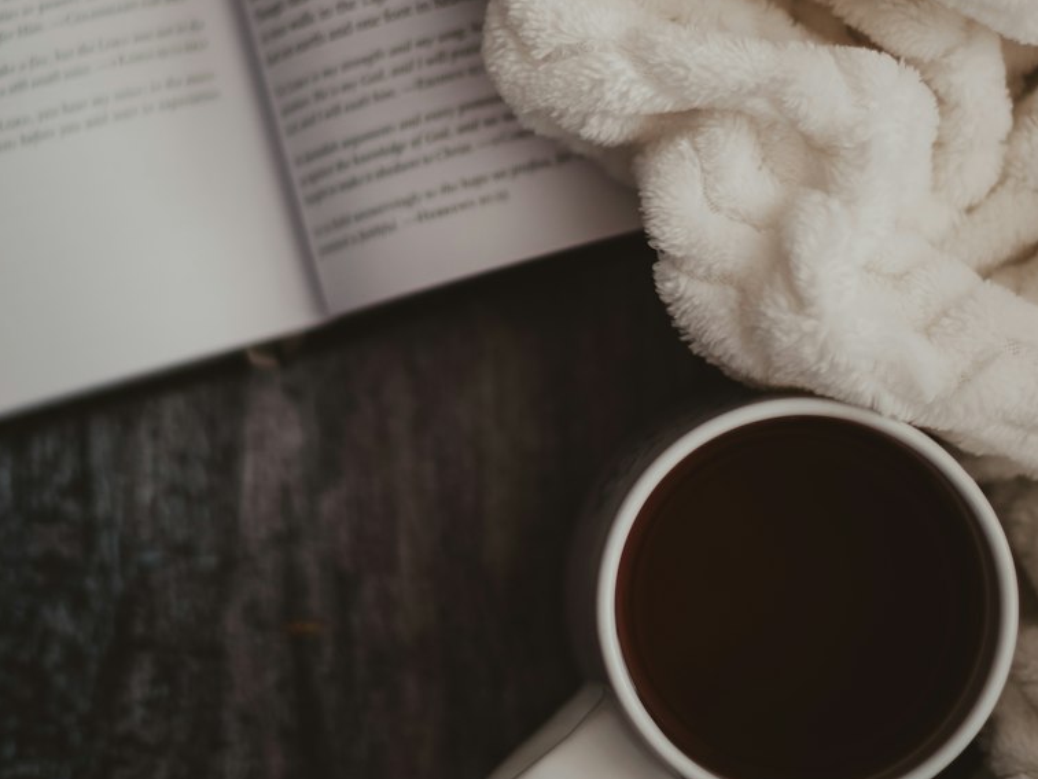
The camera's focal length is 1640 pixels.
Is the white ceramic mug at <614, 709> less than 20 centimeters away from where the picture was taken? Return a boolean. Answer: False
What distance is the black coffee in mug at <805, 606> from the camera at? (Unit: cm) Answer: 35.0 centimeters
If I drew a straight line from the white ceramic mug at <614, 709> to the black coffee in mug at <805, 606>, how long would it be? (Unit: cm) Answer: 5.2 centimeters
